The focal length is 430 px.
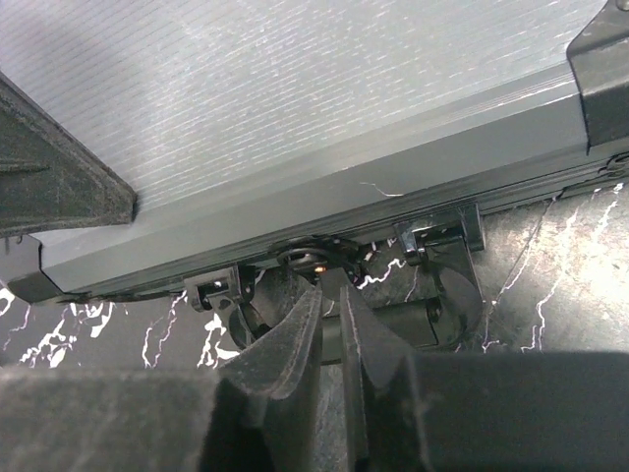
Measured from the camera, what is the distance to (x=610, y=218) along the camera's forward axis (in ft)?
0.613

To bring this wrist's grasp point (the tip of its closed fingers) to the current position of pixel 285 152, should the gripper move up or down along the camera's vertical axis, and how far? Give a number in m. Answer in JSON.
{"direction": "up", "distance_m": 0.049}

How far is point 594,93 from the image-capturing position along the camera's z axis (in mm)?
107

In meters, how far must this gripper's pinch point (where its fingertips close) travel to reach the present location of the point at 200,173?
0.069

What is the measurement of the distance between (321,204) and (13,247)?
0.160 m

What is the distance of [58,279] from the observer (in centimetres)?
20.4

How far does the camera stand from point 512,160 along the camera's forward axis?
0.407 ft

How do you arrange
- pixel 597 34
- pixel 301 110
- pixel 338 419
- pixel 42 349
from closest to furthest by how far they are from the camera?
1. pixel 597 34
2. pixel 301 110
3. pixel 338 419
4. pixel 42 349

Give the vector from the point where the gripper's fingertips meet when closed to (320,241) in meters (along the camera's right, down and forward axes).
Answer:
(-0.003, -0.018, 0.037)

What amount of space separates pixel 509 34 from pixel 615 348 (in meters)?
0.147

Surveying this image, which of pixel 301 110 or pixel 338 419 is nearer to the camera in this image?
pixel 301 110

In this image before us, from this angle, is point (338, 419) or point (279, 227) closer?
point (279, 227)

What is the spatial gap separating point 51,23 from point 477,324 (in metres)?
0.257

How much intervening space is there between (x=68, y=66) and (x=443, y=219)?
0.190m

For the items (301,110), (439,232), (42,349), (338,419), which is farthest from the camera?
(42,349)

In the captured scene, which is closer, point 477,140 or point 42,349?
point 477,140

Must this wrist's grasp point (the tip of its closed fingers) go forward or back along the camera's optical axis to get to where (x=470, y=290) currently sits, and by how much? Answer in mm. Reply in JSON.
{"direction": "forward", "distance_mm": 37}

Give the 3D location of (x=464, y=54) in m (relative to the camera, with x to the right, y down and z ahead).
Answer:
(0.044, -0.053, 0.123)

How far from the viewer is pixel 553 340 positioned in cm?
19.2

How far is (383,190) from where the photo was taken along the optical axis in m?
0.140

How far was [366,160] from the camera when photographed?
0.444 feet

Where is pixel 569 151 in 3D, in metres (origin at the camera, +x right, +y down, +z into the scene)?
(0.075, -0.025, 0.122)

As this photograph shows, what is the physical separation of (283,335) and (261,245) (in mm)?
87

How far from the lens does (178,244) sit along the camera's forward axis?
0.174m

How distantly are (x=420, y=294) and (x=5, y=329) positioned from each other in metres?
0.365

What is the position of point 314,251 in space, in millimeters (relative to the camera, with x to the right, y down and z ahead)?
(0, 7, 183)

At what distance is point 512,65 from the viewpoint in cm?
11.6
